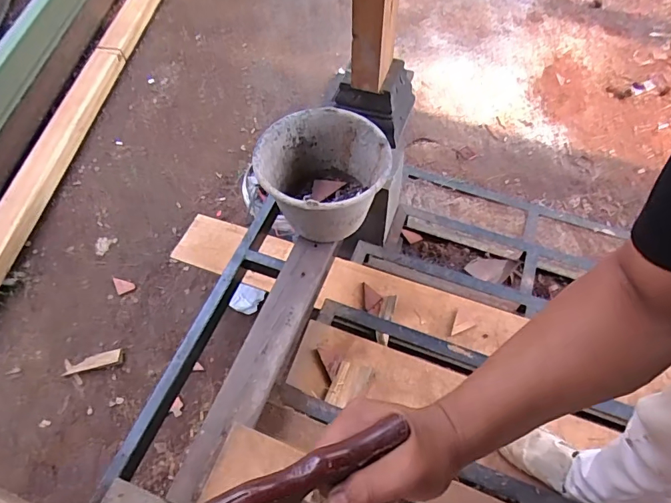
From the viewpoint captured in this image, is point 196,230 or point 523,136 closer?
point 196,230

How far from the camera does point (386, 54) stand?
3.528 feet

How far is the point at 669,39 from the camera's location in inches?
87.77

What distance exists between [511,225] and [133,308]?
58.32 inches

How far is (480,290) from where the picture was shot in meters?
1.459

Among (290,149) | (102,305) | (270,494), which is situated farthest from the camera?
(102,305)

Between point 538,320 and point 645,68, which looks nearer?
point 538,320

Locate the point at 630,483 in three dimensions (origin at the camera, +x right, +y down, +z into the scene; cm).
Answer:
(49.2, 38.6, 75.1)

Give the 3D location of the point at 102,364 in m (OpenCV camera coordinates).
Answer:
(-0.785, 0.380, 1.539)

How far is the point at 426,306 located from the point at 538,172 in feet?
3.319

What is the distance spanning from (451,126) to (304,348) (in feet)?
4.618

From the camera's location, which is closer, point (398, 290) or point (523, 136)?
point (398, 290)

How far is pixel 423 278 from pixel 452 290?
0.099 m

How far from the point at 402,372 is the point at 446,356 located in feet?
0.526

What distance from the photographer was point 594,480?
0.841 metres

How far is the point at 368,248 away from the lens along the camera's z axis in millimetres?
1497

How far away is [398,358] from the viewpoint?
1.163 meters

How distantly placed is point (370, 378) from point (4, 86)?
5.241 ft

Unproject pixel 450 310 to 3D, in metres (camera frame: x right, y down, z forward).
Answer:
(0.351, 0.180, 1.374)

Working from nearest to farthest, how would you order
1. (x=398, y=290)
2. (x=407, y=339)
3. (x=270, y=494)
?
(x=270, y=494)
(x=407, y=339)
(x=398, y=290)

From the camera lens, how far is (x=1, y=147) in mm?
1724

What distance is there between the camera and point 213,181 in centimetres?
189.3

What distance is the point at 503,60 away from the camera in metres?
2.296
